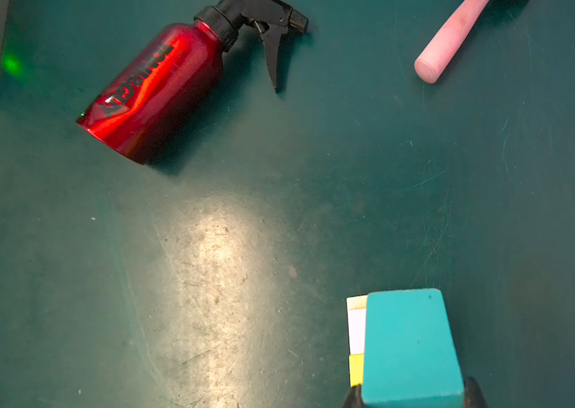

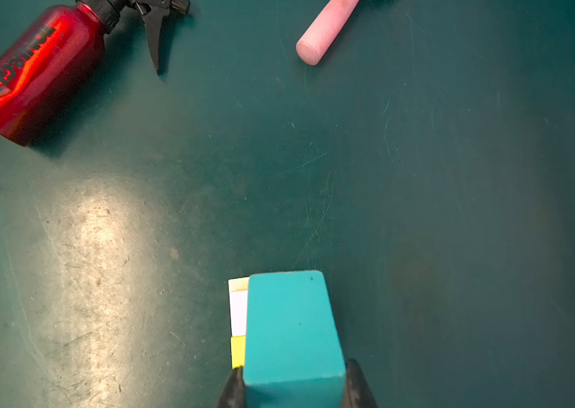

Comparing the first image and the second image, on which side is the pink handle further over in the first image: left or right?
right

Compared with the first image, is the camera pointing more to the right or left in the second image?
right

